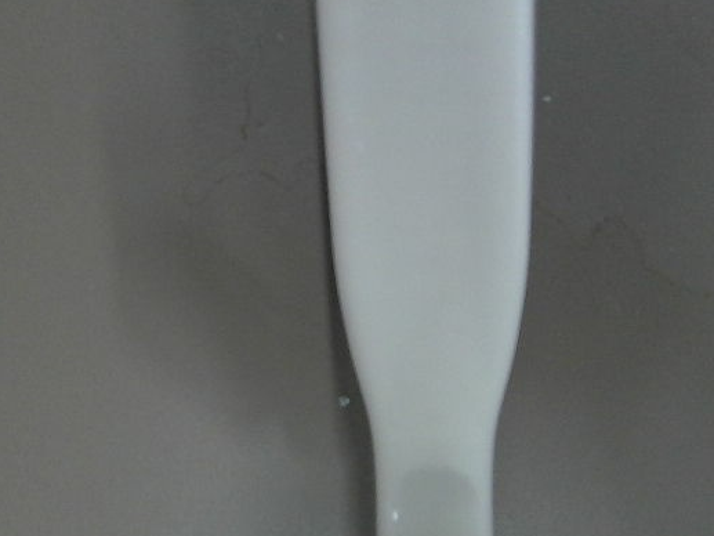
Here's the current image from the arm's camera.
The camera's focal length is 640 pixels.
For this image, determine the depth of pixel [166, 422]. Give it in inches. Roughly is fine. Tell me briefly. Pixel [166, 422] is at a depth of 7 in.
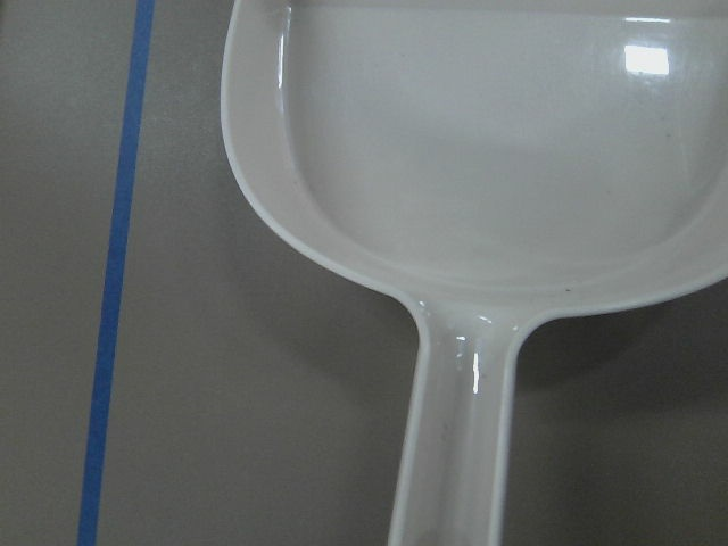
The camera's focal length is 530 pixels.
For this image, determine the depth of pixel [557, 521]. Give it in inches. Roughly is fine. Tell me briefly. Pixel [557, 521] is at a depth of 9 in.
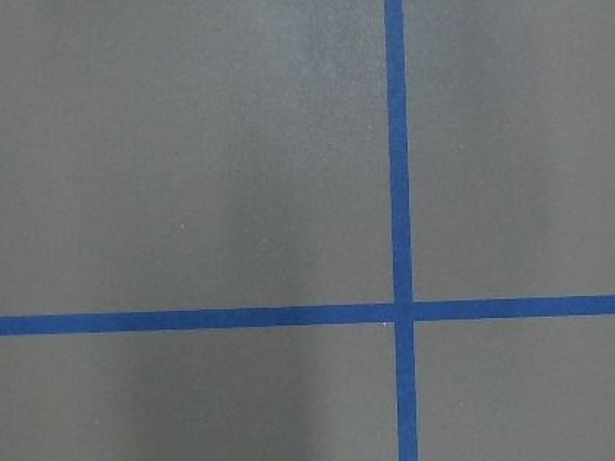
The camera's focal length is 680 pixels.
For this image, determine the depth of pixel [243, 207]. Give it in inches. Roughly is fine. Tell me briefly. Pixel [243, 207] is at a depth of 14 in.
